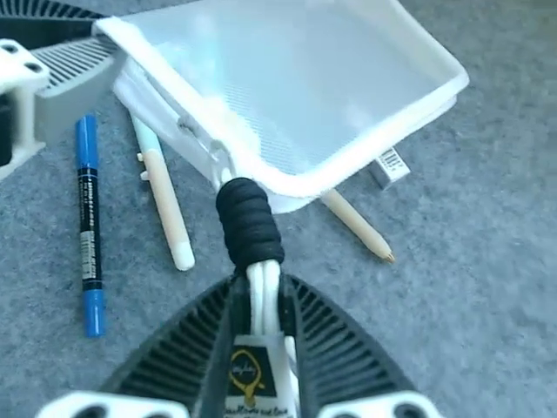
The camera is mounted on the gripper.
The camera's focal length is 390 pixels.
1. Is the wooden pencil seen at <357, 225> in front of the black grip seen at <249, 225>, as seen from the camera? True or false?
false
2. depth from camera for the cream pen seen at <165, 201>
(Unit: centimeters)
approximately 23.8 centimeters
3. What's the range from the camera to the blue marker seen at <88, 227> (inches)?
approximately 9.0 inches
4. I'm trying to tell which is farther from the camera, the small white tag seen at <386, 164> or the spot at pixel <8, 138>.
the small white tag seen at <386, 164>
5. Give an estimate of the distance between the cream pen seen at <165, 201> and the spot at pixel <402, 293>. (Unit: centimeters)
approximately 15.4 centimeters
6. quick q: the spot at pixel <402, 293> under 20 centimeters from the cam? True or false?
false
